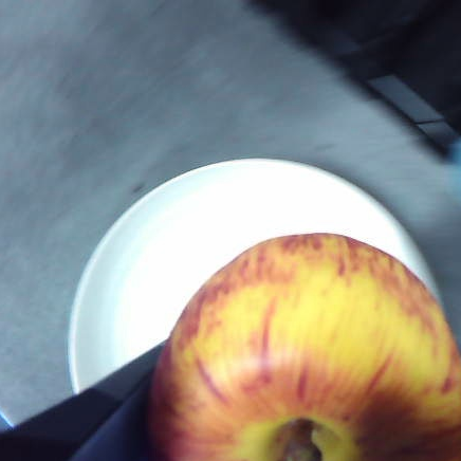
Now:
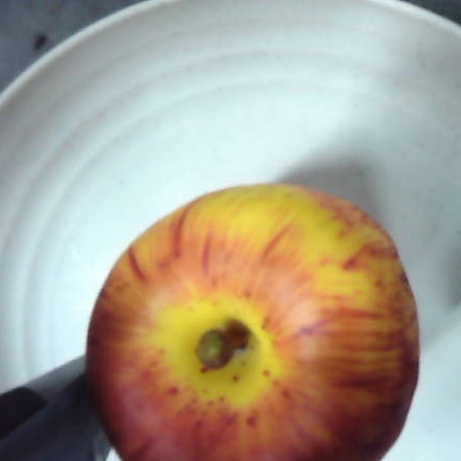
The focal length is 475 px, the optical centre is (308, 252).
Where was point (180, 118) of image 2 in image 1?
[203, 220]
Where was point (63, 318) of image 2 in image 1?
[141, 322]
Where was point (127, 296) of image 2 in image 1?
moved
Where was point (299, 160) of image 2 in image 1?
[260, 235]
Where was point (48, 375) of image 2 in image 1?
on the gripper
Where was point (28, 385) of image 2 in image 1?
on the gripper
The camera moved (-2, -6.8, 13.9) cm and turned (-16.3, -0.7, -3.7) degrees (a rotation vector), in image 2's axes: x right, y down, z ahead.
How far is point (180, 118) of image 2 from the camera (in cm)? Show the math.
In image 1: (203, 220)
Lens distortion: small
Without the rotation = (203, 220) rotated by (16.3, 0.7, 3.7) degrees = (209, 71)
Shift in y = 71 − 118 = -47 px
Pixels from centre = 71 − 252 = -181 px
Depth = (focal length × move down − pixels from centre × move ahead) / shift = (475 × (-6.8) − (-181) × 13.9) / (-47) = (-3230 − (-2515.9)) / (-47) = -714.1 / (-47) = 15.2 cm
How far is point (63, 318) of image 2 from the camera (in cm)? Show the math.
In image 1: (141, 322)
Lens distortion: small
Without the rotation = (141, 322) rotated by (16.3, 0.7, 3.7) degrees = (147, 175)
Shift in y = 175 − 318 = -143 px
Pixels from centre = 175 − 252 = -77 px
Depth = (focal length × move down − pixels from centre × move ahead) / shift = (475 × (-6.8) − (-77) × 13.9) / (-143) = (-3230 − (-1070.3)) / (-143) = -2159.7 / (-143) = 15.1 cm
